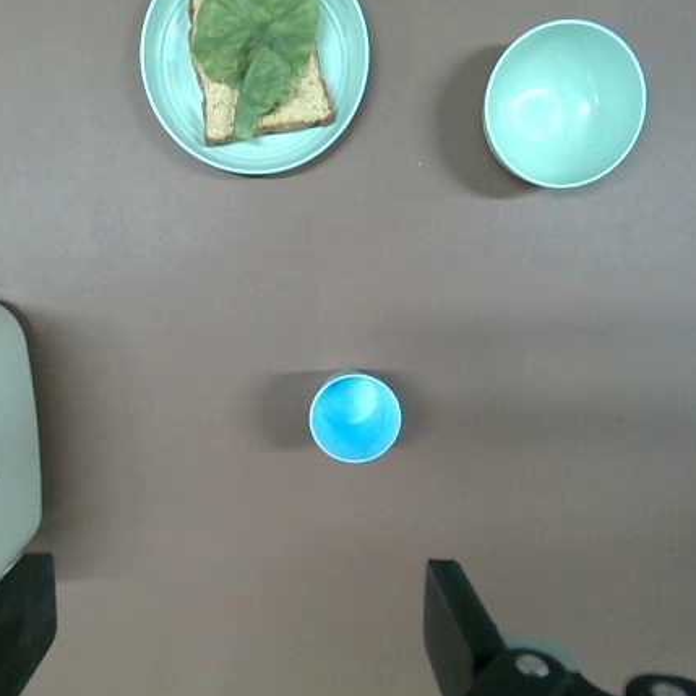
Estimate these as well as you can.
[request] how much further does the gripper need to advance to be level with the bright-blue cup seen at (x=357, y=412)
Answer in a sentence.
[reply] Along where the gripper points, the separation between its tips and the bright-blue cup seen at (x=357, y=412) is 43.8 cm.
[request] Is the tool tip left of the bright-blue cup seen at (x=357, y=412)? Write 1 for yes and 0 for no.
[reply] 1
